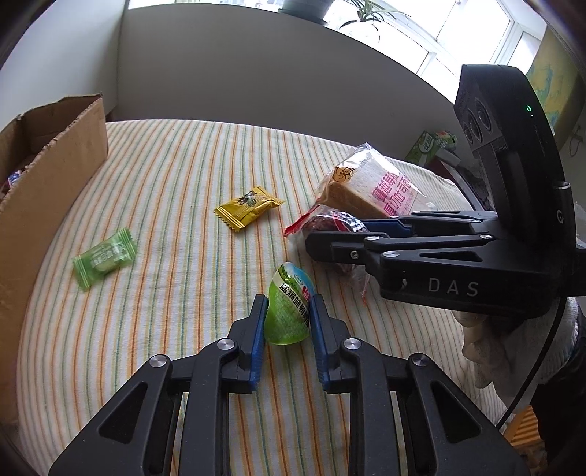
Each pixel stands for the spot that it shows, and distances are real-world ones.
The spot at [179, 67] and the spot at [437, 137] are 36 in apart.
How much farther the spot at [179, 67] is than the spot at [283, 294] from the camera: 12 in.
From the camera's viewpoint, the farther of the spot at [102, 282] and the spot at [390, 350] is the spot at [390, 350].
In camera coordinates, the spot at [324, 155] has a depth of 10 in.
